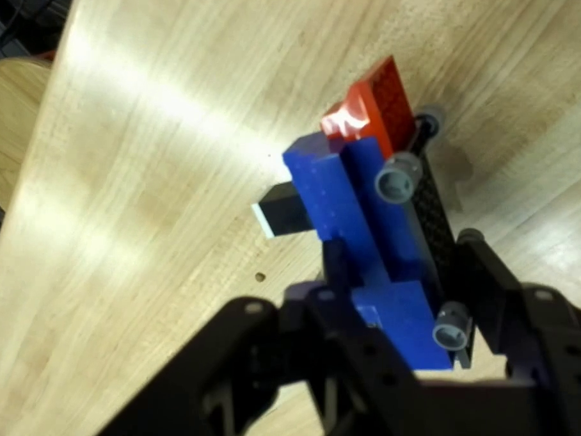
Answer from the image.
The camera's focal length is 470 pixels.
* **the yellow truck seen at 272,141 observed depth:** Not visible.
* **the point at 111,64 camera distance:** 25.3 cm.
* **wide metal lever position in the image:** No wide metal lever in this image.
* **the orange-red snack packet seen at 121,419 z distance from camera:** No orange-red snack packet in this image.
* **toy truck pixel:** 370,212
